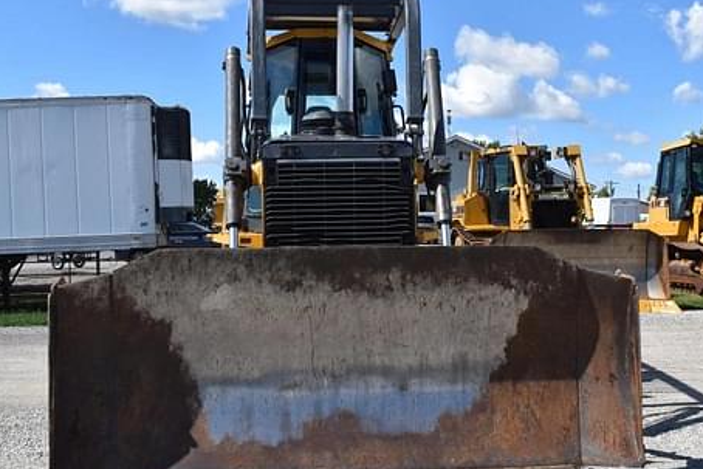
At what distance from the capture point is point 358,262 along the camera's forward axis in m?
4.65

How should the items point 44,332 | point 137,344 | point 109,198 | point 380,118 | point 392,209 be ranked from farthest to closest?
point 109,198
point 44,332
point 380,118
point 392,209
point 137,344

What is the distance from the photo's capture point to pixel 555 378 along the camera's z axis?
183 inches

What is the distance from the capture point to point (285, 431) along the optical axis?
455 cm

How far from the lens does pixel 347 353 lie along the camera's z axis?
4.65m

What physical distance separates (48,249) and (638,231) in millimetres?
9587

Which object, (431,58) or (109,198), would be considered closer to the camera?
(431,58)

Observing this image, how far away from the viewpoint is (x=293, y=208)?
5.95 metres

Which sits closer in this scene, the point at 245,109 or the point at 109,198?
the point at 245,109

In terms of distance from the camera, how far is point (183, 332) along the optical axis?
180 inches

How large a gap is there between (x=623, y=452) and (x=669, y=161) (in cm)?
1419

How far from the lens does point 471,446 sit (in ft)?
15.0

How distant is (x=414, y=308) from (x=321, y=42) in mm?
3171

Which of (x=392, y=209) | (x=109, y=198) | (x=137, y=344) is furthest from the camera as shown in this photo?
(x=109, y=198)

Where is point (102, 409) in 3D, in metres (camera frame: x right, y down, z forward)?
(-1.18, 0.83, 4.45)

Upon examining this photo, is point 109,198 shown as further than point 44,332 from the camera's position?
Yes

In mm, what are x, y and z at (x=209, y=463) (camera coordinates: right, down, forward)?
(-677, 1096, 4465)

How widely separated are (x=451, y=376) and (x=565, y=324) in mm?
641

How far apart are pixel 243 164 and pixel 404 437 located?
2.61m

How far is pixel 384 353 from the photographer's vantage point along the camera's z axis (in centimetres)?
466

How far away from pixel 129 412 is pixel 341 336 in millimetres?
1078

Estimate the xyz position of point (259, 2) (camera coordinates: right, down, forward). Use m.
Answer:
(-0.66, -1.68, 6.75)

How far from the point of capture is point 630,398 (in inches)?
179
